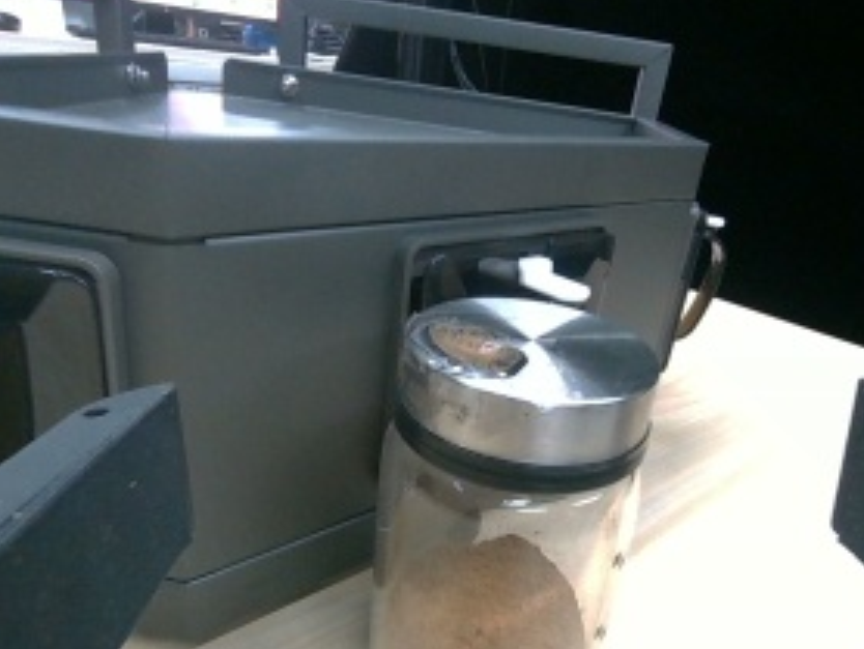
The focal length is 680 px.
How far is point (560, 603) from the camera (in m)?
0.141
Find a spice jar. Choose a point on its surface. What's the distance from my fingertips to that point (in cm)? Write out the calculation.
Where the fingertips would meet: pixel (514, 396), depth ≈ 11.4 cm
Spice jar: pixel (517, 433), depth ≈ 12.4 cm
Ahead = object depth − fingertip depth = 12.4 − 11.4 = 1.0 cm
Right of the fingertips ≈ 0.1 cm
Down from the fingertips ≈ 0.7 cm
Distance = √(ahead² + right² + down²) = √(1.0² + 0.1² + 0.7²) = 1.2 cm
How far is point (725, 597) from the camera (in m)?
0.228
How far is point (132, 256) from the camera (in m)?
0.132
